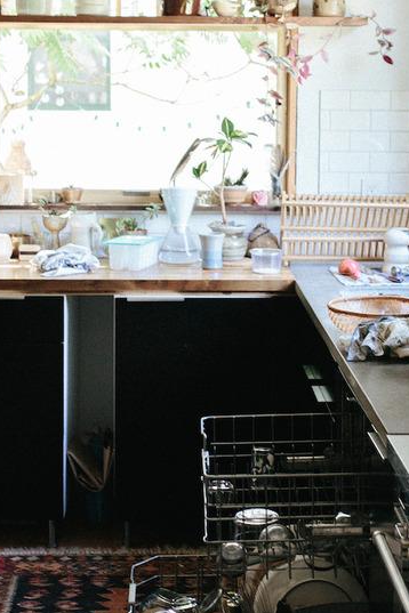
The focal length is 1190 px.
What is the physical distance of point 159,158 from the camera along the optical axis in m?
4.87

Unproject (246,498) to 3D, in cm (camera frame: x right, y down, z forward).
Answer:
(12, 55, 349)

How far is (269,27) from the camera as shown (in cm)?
460

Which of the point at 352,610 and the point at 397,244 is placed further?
the point at 397,244

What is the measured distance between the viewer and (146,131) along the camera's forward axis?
4.87 meters

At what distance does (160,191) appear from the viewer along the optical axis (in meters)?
4.71

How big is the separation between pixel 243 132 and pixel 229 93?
19 centimetres

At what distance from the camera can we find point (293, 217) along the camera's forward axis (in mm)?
4625

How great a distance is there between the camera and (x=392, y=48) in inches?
185

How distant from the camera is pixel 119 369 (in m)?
4.18

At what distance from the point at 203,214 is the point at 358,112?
75 centimetres

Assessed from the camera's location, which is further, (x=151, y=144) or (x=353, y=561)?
(x=151, y=144)

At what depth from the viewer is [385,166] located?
15.7 feet

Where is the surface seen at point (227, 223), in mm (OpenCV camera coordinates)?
(93, -333, 4730)

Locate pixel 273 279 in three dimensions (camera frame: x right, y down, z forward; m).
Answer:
(0.24, -0.10, 4.17)

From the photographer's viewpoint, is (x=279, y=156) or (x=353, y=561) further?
(x=279, y=156)

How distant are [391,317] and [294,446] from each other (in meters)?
0.88

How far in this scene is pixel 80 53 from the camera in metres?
4.85

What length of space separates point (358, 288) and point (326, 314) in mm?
469

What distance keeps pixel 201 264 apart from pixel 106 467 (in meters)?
0.81

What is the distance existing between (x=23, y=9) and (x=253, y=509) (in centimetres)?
239
